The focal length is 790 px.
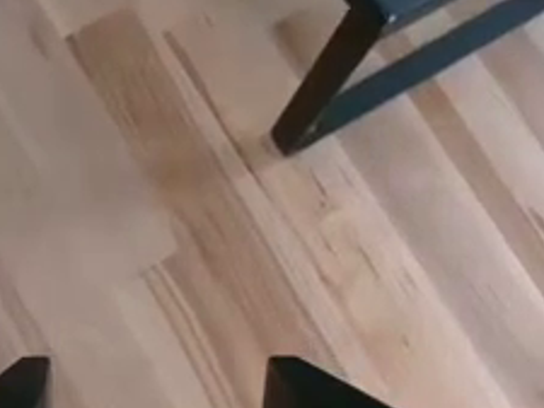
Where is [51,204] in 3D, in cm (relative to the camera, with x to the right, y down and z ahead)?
(-10.2, 0.0, 35.3)

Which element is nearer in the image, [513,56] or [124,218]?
[124,218]

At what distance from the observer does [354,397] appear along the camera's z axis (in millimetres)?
92

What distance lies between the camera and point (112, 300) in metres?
0.350

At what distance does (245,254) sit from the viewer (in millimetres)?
372

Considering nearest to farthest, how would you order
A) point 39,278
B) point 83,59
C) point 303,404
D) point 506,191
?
1. point 303,404
2. point 39,278
3. point 83,59
4. point 506,191

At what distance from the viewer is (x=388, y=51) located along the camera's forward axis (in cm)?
41.6

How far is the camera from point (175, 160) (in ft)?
1.228

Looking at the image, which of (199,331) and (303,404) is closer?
(303,404)

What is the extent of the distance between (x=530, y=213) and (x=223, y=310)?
159 mm

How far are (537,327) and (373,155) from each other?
0.111m

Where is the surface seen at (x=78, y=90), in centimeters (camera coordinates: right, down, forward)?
(-9.3, -5.5, 37.0)

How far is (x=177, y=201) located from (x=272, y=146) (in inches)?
2.13

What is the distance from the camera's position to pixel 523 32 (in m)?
0.439

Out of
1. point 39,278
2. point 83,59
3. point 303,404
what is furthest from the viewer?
point 83,59

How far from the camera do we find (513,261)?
0.406 metres

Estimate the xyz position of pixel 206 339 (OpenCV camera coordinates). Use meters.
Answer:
(-0.030, 0.062, 0.357)

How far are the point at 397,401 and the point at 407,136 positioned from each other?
0.128 m

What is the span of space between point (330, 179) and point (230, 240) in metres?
0.057

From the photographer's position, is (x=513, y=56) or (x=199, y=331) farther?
(x=513, y=56)

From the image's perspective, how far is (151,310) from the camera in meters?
0.353

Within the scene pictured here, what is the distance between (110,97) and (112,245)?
7.2 cm

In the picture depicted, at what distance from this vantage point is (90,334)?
34.3cm
